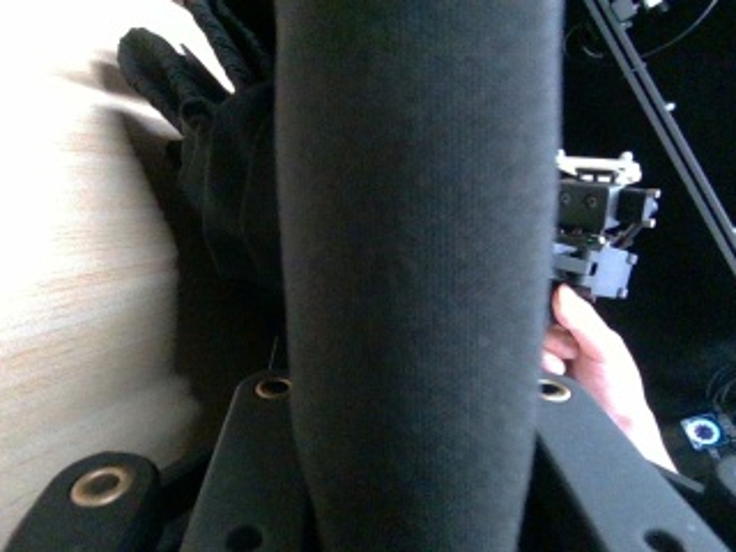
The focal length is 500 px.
Q1. How far away does point [727, 373] sit from the point where this was shot?
A1. 121.0 cm.

Q2. Depth of the black cloth @ [415, 231] from the viewer?
A2. 3.9 cm.

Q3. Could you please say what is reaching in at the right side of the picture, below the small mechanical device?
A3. A person's hand

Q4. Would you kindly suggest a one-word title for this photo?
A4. Robotics

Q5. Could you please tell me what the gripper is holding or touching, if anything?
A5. The gripper seems to be holding a large, dark, fabric-like object.

Q6. Checking: how far is point [670, 247] from my camera right now?
A6. 118.6 cm.

Q7. What depth does the camera see point [698, 175] at?
A7. 112.0 cm.

